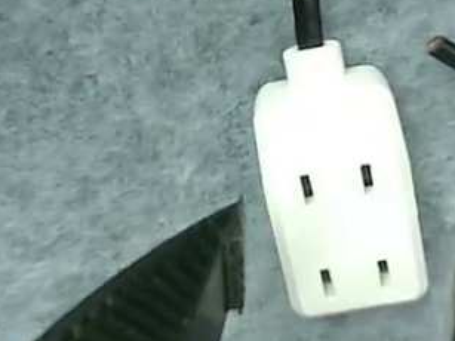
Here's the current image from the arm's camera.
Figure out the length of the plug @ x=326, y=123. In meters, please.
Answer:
The actual length of the plug @ x=326, y=123 is close to 0.055 m.
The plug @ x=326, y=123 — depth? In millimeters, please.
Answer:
The plug @ x=326, y=123 lies at roughly 127 mm from the camera.
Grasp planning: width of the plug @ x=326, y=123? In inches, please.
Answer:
From the image, the width of the plug @ x=326, y=123 is estimated at 1.1 in.
